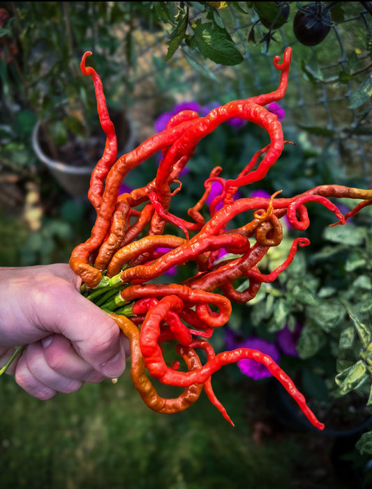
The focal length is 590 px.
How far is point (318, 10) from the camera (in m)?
0.562
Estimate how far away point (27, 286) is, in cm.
56.7
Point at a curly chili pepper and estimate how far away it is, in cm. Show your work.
Pixel: (211, 363)
Opposite edges: (141, 333), (322, 425)
Span in the image = sqrt((322 - 141)^2 + (425 - 333)^2) = 203 px
True span ≈ 17.7 cm
Depth = focal length * true span / span in the image = 590 * 17.7 / 203 = 51.4 cm
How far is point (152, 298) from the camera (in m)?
0.540
